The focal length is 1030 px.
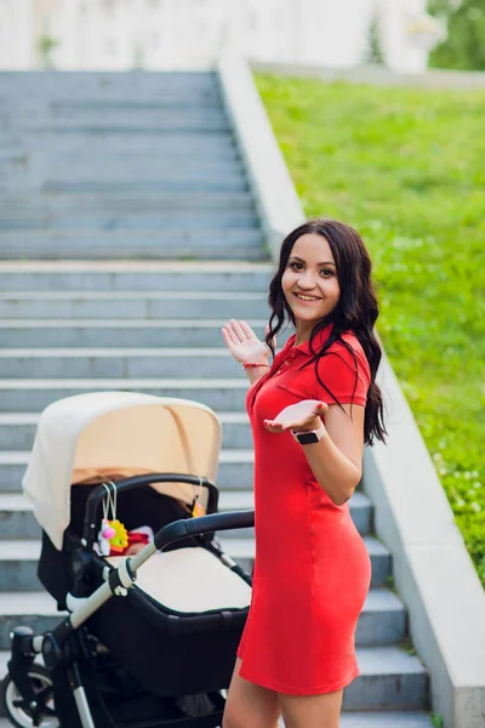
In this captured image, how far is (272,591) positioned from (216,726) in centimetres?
120

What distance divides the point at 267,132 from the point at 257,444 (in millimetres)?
8671

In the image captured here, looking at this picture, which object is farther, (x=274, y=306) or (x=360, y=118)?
(x=360, y=118)

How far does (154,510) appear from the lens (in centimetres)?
404

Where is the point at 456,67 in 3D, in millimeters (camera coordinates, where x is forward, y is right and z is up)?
(27094, 5648, 7824)

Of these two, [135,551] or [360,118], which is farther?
[360,118]

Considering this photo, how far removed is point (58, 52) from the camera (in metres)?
70.6

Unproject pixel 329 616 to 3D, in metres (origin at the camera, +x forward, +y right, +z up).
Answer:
(2.64, 0.22, -0.65)

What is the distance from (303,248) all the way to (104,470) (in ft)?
5.11

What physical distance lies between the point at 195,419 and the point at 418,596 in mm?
1430

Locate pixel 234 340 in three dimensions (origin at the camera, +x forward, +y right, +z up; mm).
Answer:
(3240, -25, 75)

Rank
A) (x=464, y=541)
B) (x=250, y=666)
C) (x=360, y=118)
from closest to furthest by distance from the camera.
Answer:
(x=250, y=666)
(x=464, y=541)
(x=360, y=118)

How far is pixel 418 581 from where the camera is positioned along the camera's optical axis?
4.66 metres

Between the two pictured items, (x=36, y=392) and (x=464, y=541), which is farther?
(x=36, y=392)

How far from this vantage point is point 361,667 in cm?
457

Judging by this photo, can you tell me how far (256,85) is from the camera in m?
14.8

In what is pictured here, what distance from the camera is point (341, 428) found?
2564mm

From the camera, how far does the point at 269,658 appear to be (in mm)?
2695

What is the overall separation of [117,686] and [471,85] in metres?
14.7

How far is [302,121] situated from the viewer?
521 inches

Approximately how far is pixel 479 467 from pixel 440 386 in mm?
1158

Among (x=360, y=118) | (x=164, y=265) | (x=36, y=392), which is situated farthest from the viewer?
(x=360, y=118)

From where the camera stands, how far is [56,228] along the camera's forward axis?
9734 millimetres
